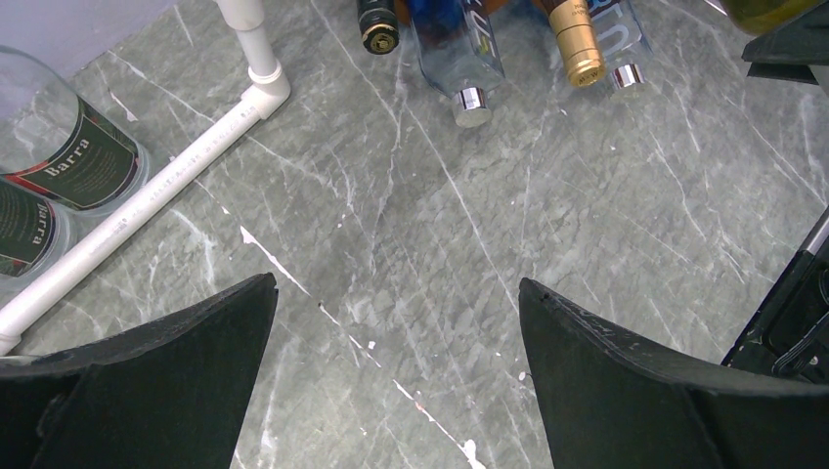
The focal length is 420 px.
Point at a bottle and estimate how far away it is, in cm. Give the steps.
Position in the image: (461, 68)
Edges: (422, 68), (496, 49)
Size in the image = √((496 - 422)² + (68 - 49)²) = 76 px
Real size ≈ 7.2 cm
Distance = focal length × real size / size in the image = 420 × 7.2 / 76 = 39.8 cm
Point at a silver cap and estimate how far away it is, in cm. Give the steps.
Position in the image: (473, 114)
Edges: (465, 88), (476, 126)
Size in the image = √((476 - 465)² + (126 - 88)²) = 40 px
Real size ≈ 3.5 cm
Distance = focal length × real size / size in the image = 420 × 3.5 / 40 = 36.8 cm
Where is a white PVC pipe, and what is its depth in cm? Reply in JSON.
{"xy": [24, 310], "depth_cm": 36.8}
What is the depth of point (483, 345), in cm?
39.8
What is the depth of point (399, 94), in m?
0.475
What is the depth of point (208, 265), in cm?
41.1
